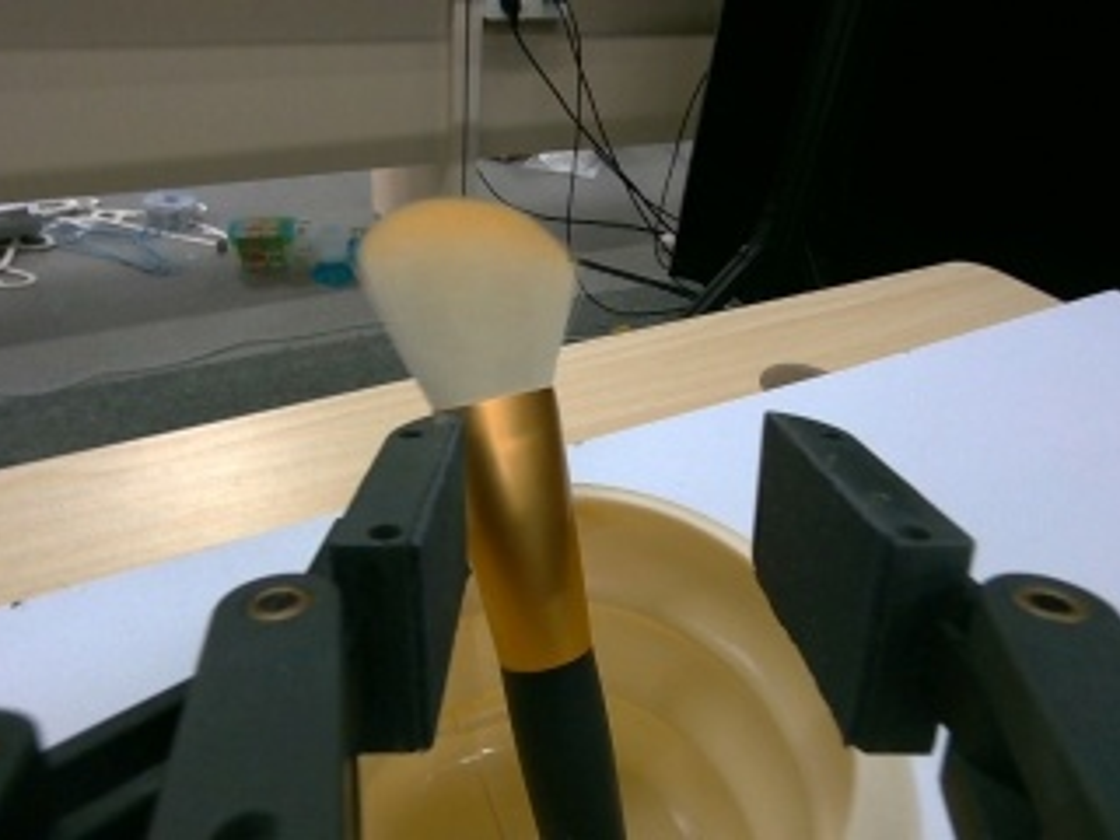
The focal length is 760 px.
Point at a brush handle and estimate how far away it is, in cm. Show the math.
Position in the image: (554, 698)
Edges: (519, 762), (611, 743)
Size in pixels = √((611 - 519)² + (762 - 743)²) = 94 px
Real size ≈ 1.4 cm
Distance from the camera = focal length × real size / size in pixels = 760 × 1.4 / 94 = 11.3 cm
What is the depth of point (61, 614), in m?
0.223
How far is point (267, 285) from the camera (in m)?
1.624
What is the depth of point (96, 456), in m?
0.301
